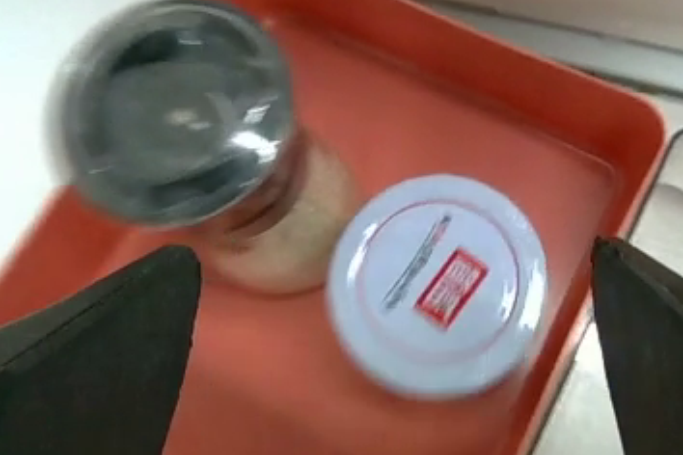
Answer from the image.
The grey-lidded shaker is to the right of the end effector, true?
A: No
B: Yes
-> A
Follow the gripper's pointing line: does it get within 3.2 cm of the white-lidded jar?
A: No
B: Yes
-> A
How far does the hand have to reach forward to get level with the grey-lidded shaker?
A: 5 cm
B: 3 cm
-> A
